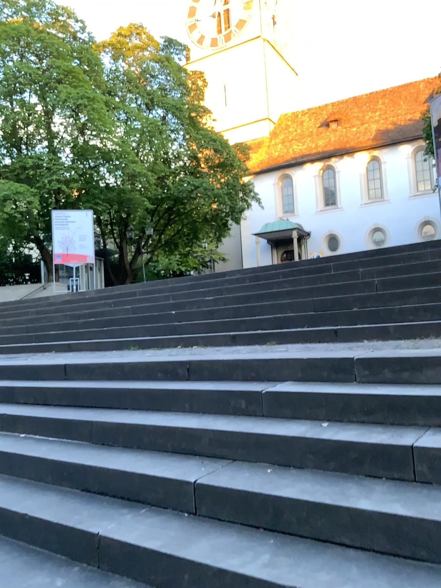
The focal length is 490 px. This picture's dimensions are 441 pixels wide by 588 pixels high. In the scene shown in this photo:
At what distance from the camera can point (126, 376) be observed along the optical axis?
3818 mm

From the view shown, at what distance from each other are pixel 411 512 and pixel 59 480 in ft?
6.15

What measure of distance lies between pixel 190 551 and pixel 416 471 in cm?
94

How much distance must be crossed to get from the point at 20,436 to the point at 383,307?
3.25 meters

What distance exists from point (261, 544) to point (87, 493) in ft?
3.65

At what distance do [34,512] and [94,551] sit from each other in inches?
17.5

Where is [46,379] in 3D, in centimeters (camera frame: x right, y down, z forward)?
(-148, 78, 419)

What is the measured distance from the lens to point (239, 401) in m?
2.85

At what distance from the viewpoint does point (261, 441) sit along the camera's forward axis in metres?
2.38

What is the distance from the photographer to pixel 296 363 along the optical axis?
10.1 feet

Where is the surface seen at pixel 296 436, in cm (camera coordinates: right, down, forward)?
(36, 70, 230)

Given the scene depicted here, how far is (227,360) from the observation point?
11.0 ft

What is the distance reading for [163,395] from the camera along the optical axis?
3.26 meters

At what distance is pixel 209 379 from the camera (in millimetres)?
3307

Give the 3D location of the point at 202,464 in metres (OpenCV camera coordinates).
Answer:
(-0.09, 0.87, 2.42)

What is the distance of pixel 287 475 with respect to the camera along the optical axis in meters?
2.13

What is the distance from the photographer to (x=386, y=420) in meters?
2.28

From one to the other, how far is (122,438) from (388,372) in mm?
1579
